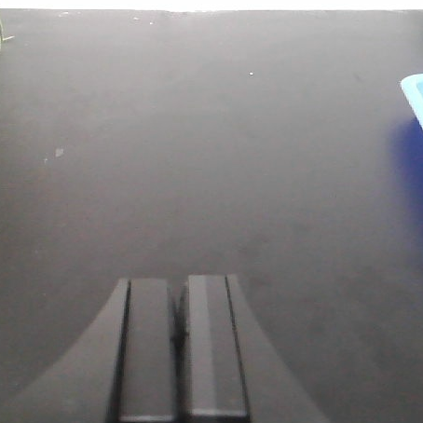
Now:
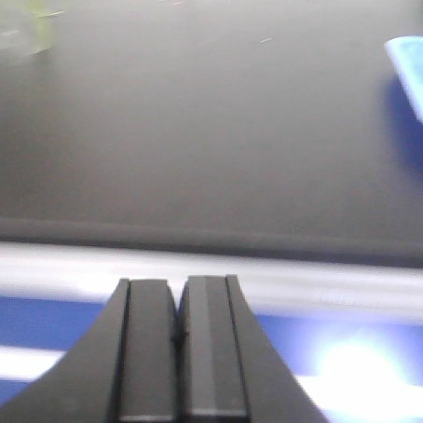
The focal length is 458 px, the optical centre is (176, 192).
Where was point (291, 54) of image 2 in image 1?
[283, 91]
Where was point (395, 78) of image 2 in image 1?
[413, 127]
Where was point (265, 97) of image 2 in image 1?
[254, 155]
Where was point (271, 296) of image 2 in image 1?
out of view
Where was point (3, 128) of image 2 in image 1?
out of view
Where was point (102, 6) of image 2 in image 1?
[64, 27]
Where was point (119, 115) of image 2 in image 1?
[70, 186]
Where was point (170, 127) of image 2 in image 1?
[133, 203]
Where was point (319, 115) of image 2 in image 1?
[323, 183]
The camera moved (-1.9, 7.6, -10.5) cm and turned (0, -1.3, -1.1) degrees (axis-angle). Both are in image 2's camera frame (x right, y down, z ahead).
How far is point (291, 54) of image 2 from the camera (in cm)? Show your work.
Match in image 1: (283, 91)
Lens distortion: small
With the camera's turn undone = (283, 91) rotated by (0, 1.3, 1.1) degrees = (296, 93)
Parallax in y = 93 - 54 = 39 px
Pixels from centre = 93 - 192 = -99 px
Depth = (focal length × move down - pixels from centre × move ahead) / parallax = (458 × 7.6 - (-99) × (-10.5)) / 39 = (3480.8 - 1039.5) / 39 = 2441.3 / 39 = 62.6 cm
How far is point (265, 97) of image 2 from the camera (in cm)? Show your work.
Match in image 1: (254, 155)
Lens distortion: small
With the camera's turn undone = (254, 155) rotated by (0, 1.3, 1.1) degrees = (265, 156)
Parallax in y = 156 - 97 = 59 px
Pixels from centre = 156 - 192 = -36 px
Depth = (focal length × move down - pixels from centre × move ahead) / parallax = (458 × 7.6 - (-36) × (-10.5)) / 59 = (3480.8 - 378) / 59 = 3102.8 / 59 = 52.6 cm
